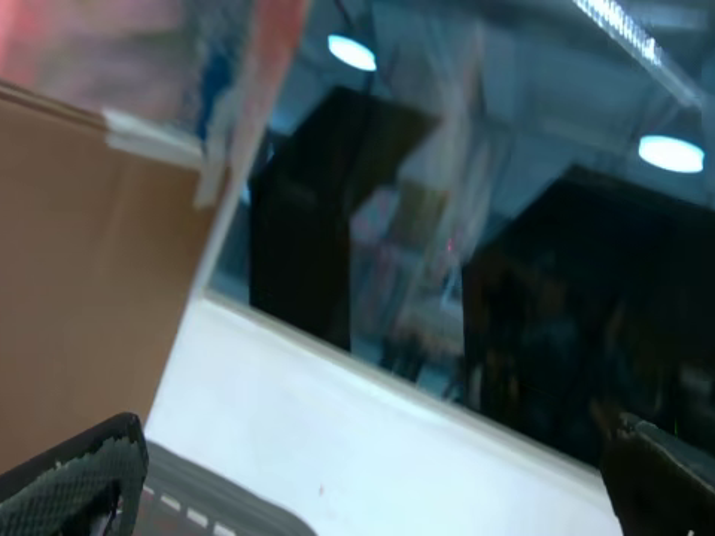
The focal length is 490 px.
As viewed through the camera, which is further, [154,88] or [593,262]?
[593,262]

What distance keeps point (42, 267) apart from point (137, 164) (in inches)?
7.00

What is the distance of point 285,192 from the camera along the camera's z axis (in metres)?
0.855

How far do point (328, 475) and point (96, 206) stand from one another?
1.741 ft

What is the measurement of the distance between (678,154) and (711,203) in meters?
0.086

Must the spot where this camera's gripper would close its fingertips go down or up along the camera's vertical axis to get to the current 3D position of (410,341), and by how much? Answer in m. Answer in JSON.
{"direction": "down", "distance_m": 0.086}

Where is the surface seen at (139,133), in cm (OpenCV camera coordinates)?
(-28.9, -17.8, 64.6)

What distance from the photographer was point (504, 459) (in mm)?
716

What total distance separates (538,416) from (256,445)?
18.27 inches

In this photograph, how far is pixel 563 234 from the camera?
735mm

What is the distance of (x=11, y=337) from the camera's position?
579 millimetres

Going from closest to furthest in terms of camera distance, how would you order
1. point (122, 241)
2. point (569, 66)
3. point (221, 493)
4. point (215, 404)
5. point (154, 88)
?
point (221, 493), point (154, 88), point (122, 241), point (569, 66), point (215, 404)

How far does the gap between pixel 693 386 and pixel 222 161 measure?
32.12 inches

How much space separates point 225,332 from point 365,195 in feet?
1.112

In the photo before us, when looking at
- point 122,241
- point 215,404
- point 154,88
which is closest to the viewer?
point 154,88

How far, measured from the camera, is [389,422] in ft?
2.501

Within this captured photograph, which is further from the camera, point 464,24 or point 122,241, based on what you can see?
point 464,24

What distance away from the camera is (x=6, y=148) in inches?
19.69

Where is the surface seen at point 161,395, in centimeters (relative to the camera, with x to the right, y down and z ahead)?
(-35.2, 22.9, 87.7)

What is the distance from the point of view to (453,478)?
2.399 ft

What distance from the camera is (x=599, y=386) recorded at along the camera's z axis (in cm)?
71.9

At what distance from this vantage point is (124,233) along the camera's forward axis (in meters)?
0.682

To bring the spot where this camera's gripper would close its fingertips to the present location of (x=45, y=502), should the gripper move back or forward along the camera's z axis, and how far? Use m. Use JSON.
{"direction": "back", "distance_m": 0.026}

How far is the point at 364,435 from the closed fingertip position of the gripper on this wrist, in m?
0.716

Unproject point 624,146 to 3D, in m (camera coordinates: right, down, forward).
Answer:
(0.407, -0.185, 0.721)

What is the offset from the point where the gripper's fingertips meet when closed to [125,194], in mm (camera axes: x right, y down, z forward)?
(-315, -134, 566)
